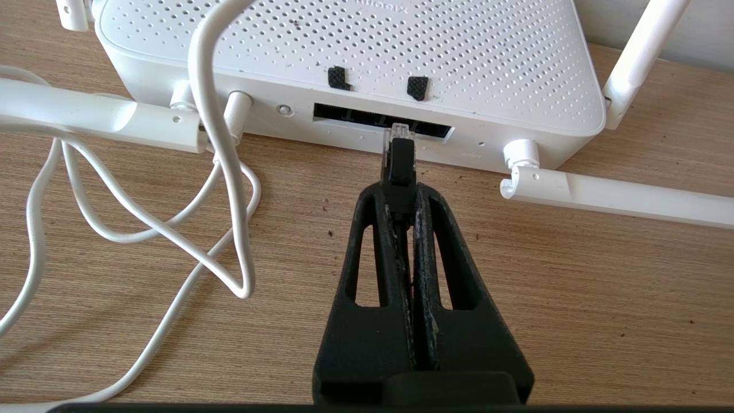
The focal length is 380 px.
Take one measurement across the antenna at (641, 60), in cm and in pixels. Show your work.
True size ≈ 1.3 cm
Endpoints: (623, 50), (651, 66)
Size in the image = √((651 − 623)² + (66 − 50)²) = 32 px
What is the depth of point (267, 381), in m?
0.122
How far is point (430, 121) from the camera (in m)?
0.146
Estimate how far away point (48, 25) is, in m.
0.165
